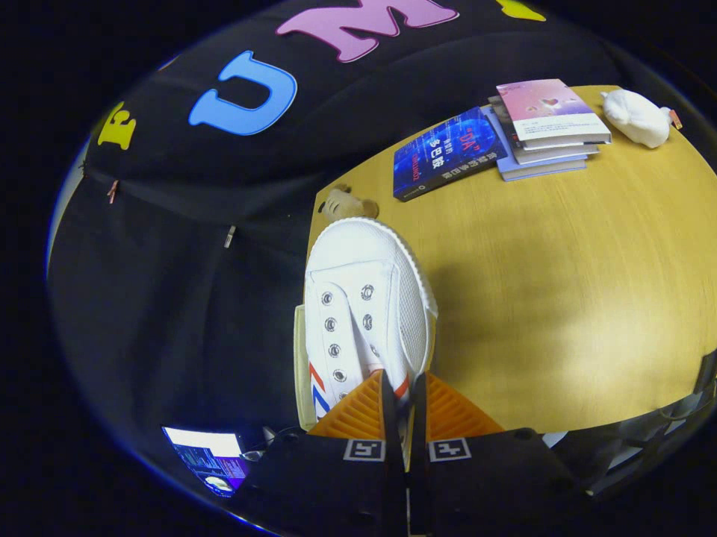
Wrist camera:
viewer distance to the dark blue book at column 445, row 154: 0.412 metres
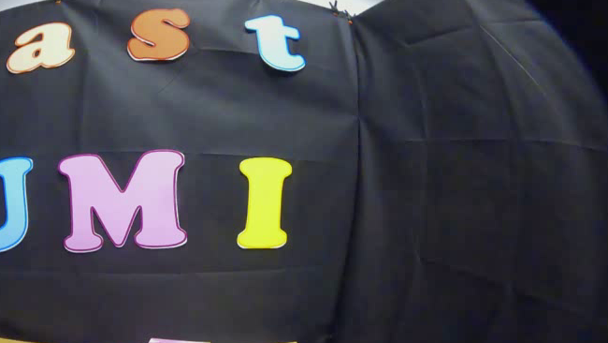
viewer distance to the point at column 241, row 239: 0.889 metres
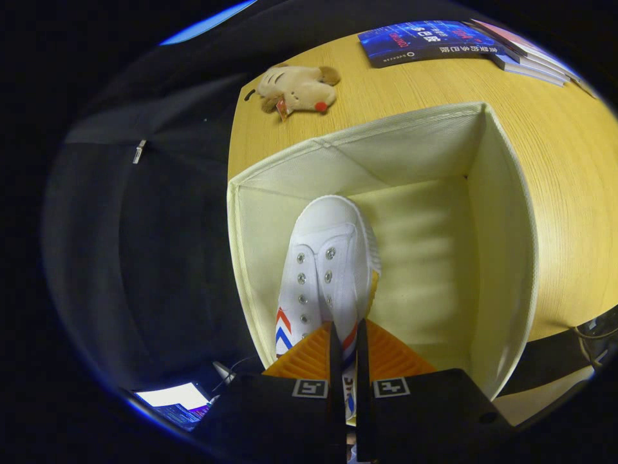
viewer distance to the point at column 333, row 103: 0.301 metres
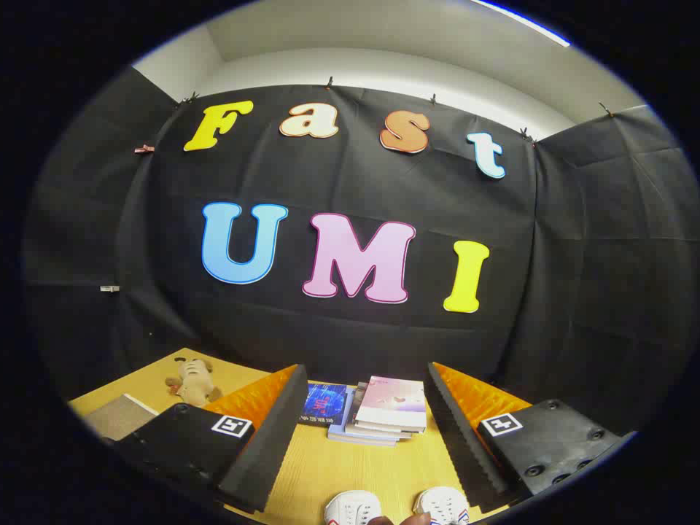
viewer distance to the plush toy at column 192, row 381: 0.447 metres
